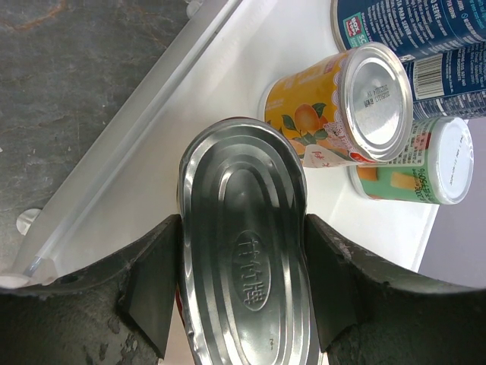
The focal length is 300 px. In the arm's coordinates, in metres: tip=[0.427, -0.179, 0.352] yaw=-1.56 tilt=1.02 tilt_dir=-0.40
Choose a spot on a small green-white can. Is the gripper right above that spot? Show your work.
Small green-white can: pixel (433, 170)
Spot straight below the gripper: (243, 220)
Error right in the picture ≈ 0.132 m
Error up in the picture ≈ 0.027 m
Picture right, in the arm's axes = (cos(yaw), sin(yaw)) = (cos(-1.56), sin(-1.56)) = (0.011, -1.000)
Picture up, in the arm's axes = (-sin(yaw), cos(yaw)) = (1.000, 0.011)
Move = error right × picture right + error up × picture up = 0.132 × (0.011, -1.000) + 0.027 × (1.000, 0.011) = (0.028, -0.132) m
New position = tip + move = (0.427, -0.179) + (0.028, -0.132) = (0.455, -0.311) m
Length of the move = √(0.028² + (-0.132)²) = 0.135 m
Lined up (within 0.02 m)? 0.135 ≥ 0.02, so no
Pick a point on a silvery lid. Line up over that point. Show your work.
Silvery lid: pixel (375, 91)
Spot straight below the gripper: (243, 220)
Error right in the picture ≈ 0.065 m
Error up in the picture ≈ 0.067 m
Picture right, in the arm's axes = (cos(yaw), sin(yaw)) = (cos(-1.56), sin(-1.56)) = (0.011, -1.000)
Picture up, in the arm's axes = (-sin(yaw), cos(yaw)) = (1.000, 0.011)
Move = error right × picture right + error up × picture up = 0.065 × (0.011, -1.000) + 0.067 × (1.000, 0.011) = (0.068, -0.064) m
New position = tip + move = (0.427, -0.179) + (0.068, -0.064) = (0.495, -0.243) m
Length of the move = √(0.068² + (-0.064)²) = 0.093 m
Lined up before moving (within 0.02 m)? 0.093 ≥ 0.02, so no
